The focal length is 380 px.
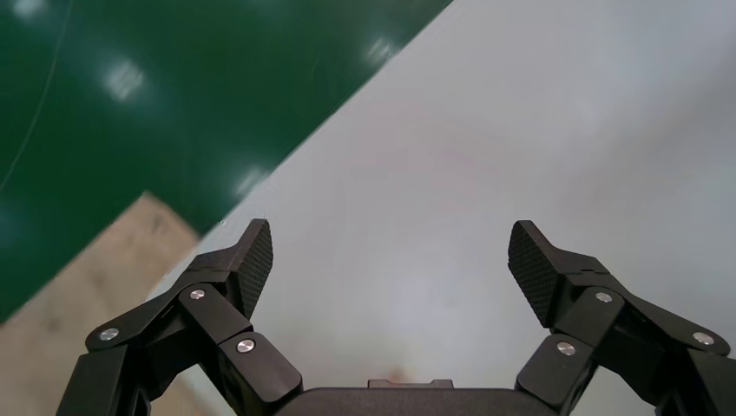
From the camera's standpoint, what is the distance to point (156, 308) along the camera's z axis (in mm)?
102

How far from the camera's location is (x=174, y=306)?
106 millimetres

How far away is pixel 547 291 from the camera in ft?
0.418

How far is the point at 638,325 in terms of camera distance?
0.329 feet

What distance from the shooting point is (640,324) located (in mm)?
100

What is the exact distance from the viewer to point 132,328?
0.094m

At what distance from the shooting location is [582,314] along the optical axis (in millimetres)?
95
